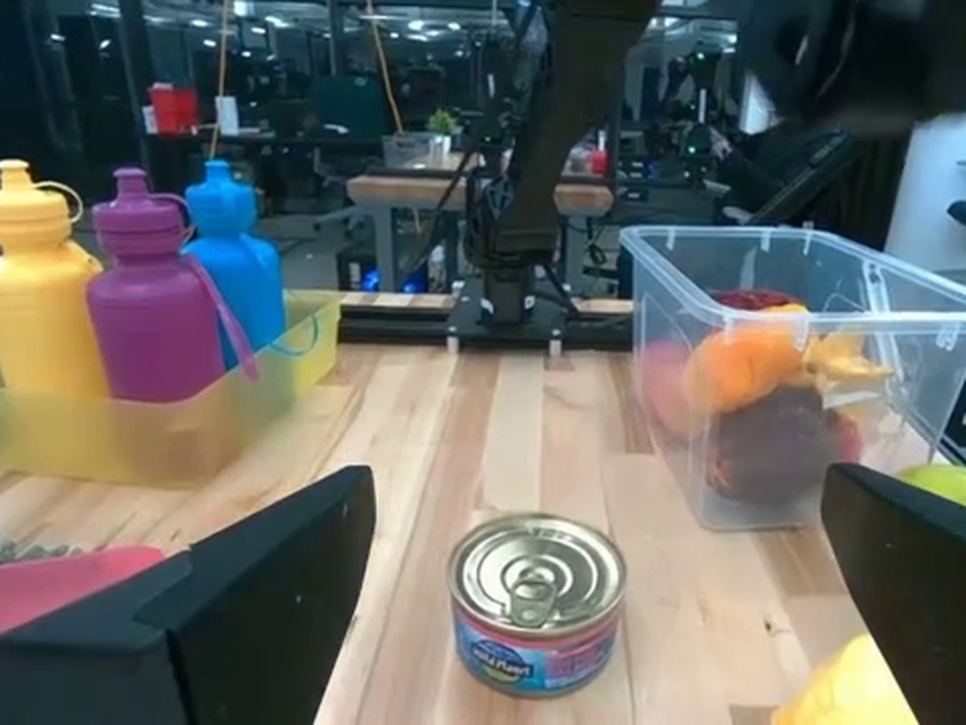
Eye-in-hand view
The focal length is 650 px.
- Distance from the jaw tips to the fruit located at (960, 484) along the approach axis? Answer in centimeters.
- Approx. 21 cm.
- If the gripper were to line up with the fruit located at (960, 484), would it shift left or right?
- Right, judging by the image.
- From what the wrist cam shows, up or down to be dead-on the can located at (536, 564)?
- I'd say down.
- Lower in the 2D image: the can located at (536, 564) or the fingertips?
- The can located at (536, 564) is lower in the 2D image.
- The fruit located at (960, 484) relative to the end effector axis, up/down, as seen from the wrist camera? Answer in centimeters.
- I'd say 12 cm down.
